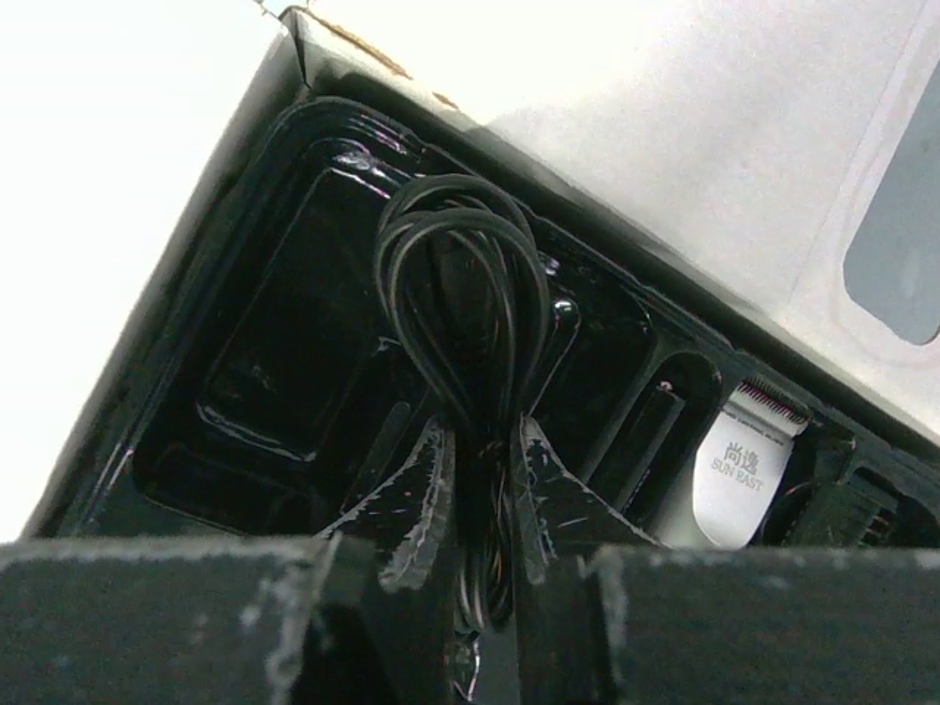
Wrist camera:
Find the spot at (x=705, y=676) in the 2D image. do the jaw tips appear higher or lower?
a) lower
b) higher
b)

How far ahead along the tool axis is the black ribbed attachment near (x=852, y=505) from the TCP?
0.010 metres

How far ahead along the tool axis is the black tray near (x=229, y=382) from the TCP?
0.022 metres

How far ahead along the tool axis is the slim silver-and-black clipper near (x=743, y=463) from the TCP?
0.017 metres

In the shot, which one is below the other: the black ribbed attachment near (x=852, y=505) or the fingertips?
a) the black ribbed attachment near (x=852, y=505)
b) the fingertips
a)

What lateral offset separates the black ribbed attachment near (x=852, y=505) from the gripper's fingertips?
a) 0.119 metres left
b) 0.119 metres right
b)

